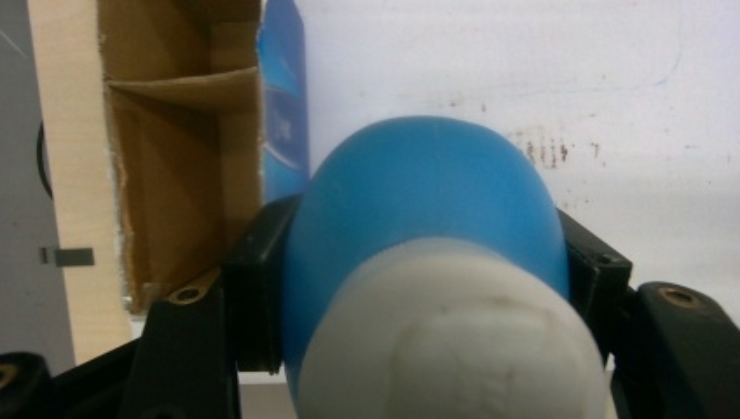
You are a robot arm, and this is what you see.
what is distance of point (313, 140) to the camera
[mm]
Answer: about 393 millimetres
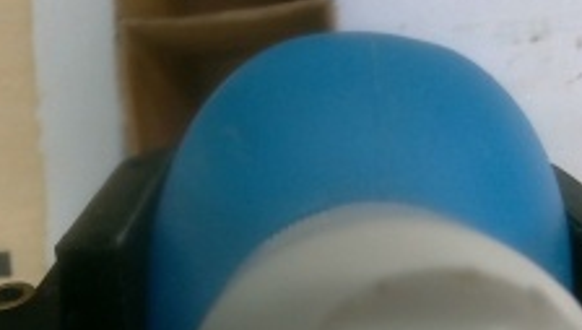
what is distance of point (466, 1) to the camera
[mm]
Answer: about 405 millimetres
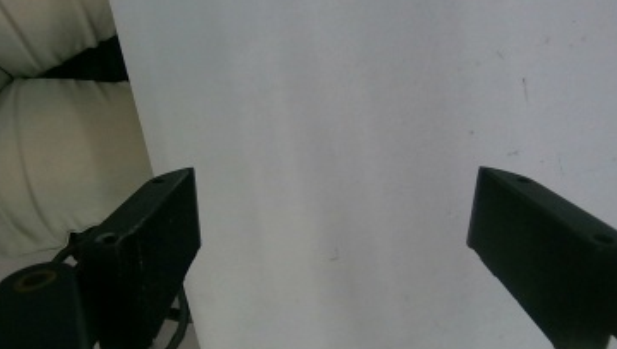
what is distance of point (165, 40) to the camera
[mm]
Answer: about 223 millimetres
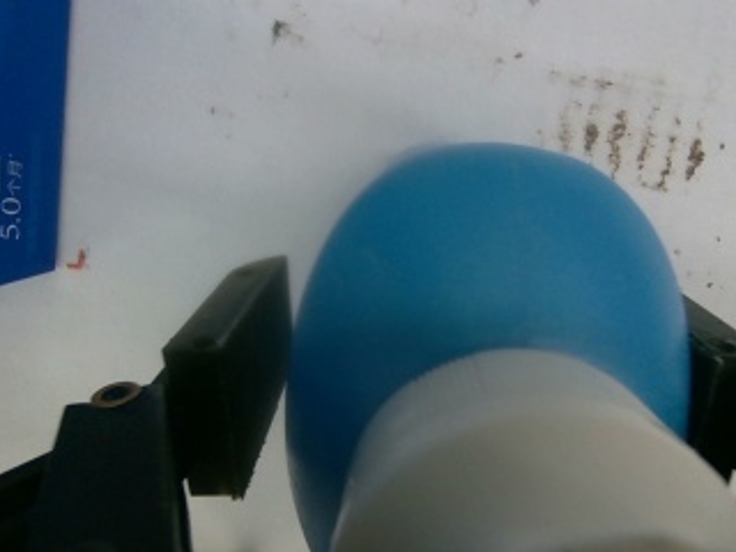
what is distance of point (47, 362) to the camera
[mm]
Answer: about 241 millimetres
